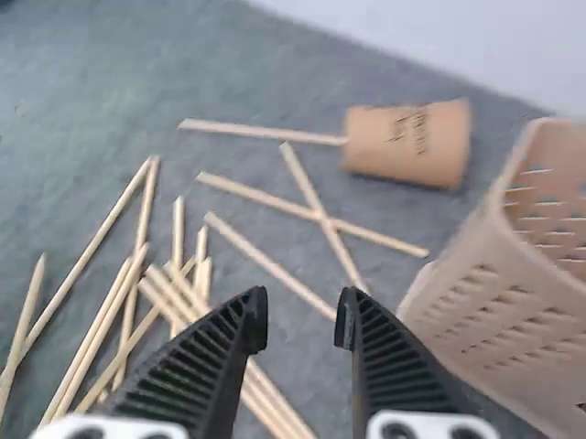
the loose chopsticks near (158, 298) to the basket near (513, 303) straight line (millimeters) ... 221
the loose chopsticks near (158, 298) range from camera (millimeters) ... 289
closest to lens, the basket near (513, 303) or the spot at (532, 37) ... basket near (513, 303)
the spot at (178, 28) z-depth (millimeters) ... 426
farther target (the spot at (487, 296), the spot at (95, 23)) ... spot at (95, 23)
front-most of the spot at (341, 401), the spot at (216, 45) ... spot at (341, 401)
